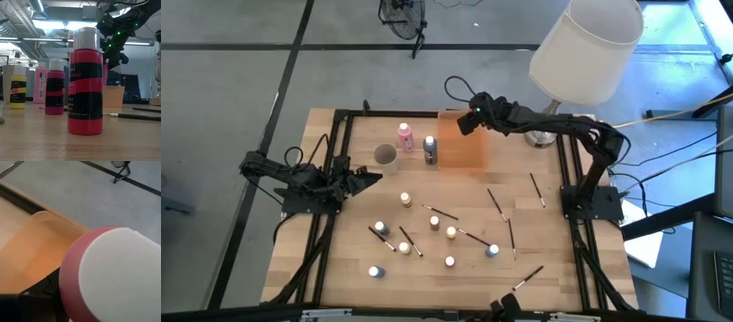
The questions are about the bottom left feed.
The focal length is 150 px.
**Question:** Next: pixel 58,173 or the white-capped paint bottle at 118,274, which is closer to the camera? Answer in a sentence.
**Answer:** The nearer one is the white-capped paint bottle at 118,274.

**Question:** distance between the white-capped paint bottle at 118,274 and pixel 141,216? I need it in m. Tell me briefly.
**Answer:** Just about 1.41 metres.

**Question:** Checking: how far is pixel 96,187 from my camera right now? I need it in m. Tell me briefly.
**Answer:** Maybe 1.49 metres.

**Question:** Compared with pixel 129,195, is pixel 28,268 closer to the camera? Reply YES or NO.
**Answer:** YES.

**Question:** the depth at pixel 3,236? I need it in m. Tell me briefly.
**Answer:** About 0.29 metres.

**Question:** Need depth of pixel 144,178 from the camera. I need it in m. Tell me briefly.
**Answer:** Depth: 1.55 metres.

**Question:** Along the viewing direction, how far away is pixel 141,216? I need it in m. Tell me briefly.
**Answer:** 1.32 metres from the camera.

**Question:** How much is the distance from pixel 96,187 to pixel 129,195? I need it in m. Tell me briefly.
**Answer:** Somewhere around 0.35 metres.

